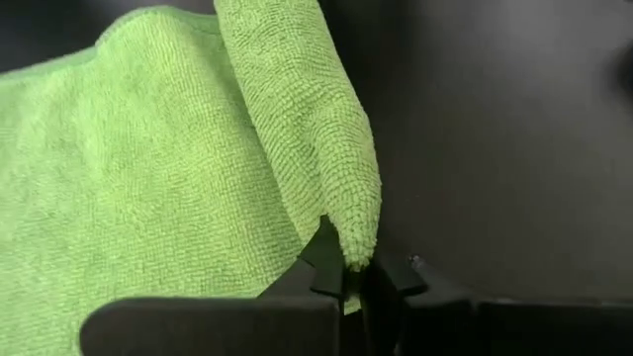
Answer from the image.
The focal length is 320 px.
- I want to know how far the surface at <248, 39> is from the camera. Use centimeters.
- It's 13.0cm away.
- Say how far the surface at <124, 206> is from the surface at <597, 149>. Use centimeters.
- Looks like 21.9cm.
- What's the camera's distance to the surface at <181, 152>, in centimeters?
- It's 15.3cm away.
